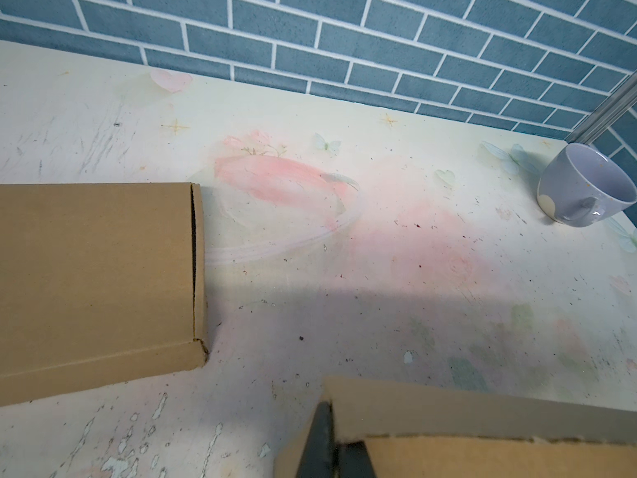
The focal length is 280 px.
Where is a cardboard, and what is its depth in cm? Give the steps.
Position in the image: (77, 282)
Opposite edges: (74, 184), (77, 390)
Apparent size = sqrt((77 - 74)**2 + (390 - 184)**2) = 206 px
Actual size ~ 14.9 cm
Distance from the camera = focal length * actual size / apparent size = 280 * 14.9 / 206 = 20.3 cm
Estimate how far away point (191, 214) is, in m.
0.243
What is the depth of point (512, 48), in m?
0.484
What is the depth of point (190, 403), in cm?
21.1
